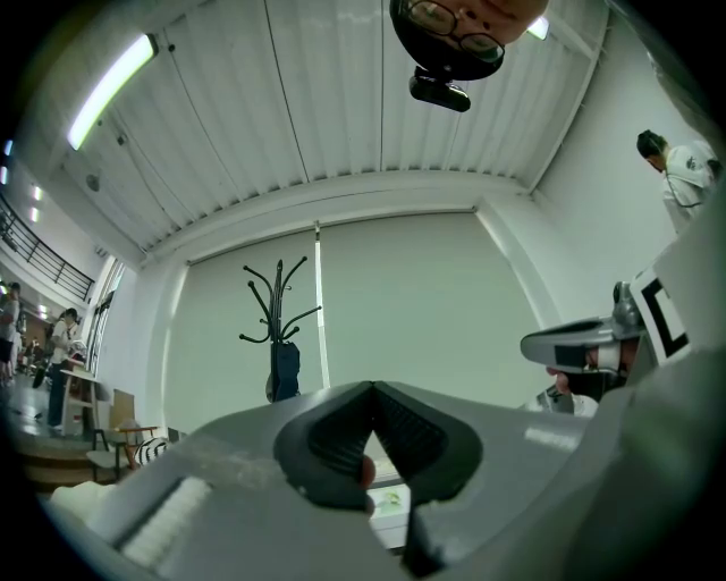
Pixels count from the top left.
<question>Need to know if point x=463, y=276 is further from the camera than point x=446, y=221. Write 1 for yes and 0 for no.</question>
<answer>0</answer>
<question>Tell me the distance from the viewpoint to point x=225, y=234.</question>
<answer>About 1.43 m from the camera.</answer>
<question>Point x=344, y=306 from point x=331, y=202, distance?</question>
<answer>Approximately 0.99 m.</answer>
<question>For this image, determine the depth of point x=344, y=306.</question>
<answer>About 1.19 m from the camera.</answer>
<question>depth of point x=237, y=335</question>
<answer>Roughly 1.12 m from the viewpoint.</answer>
